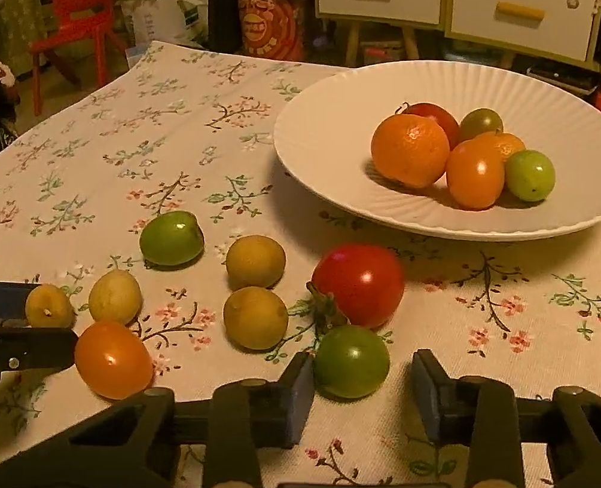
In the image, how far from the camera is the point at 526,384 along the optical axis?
0.15m

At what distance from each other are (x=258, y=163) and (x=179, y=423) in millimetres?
219

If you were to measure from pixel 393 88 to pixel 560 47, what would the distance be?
900 mm

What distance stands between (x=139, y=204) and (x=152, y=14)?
1.51 meters

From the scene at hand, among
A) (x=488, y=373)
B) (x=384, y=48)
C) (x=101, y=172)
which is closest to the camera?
(x=488, y=373)

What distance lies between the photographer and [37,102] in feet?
4.73

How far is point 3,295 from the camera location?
194mm

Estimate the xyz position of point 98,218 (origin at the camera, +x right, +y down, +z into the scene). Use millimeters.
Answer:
(-133, -17, 270)

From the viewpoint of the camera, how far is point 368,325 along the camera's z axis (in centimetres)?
17.1

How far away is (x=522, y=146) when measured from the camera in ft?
0.75

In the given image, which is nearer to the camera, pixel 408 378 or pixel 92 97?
pixel 408 378

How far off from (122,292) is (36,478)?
0.15 metres

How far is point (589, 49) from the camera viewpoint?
84.9 centimetres

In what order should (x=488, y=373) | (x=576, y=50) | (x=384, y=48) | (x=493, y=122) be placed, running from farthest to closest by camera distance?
1. (x=384, y=48)
2. (x=576, y=50)
3. (x=493, y=122)
4. (x=488, y=373)

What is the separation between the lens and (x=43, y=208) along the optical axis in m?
0.29

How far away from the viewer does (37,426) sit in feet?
0.53

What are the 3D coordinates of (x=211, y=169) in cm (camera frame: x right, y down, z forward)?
(-6.0, -5.0, 29.4)

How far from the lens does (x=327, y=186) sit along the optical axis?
215 mm

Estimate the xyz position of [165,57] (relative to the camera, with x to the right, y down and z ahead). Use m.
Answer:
(-0.171, -0.229, 0.499)

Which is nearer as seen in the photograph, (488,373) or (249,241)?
(488,373)

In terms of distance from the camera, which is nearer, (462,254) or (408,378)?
(408,378)

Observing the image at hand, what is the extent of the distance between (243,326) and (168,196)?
14.1cm

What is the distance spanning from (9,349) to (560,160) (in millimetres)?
306
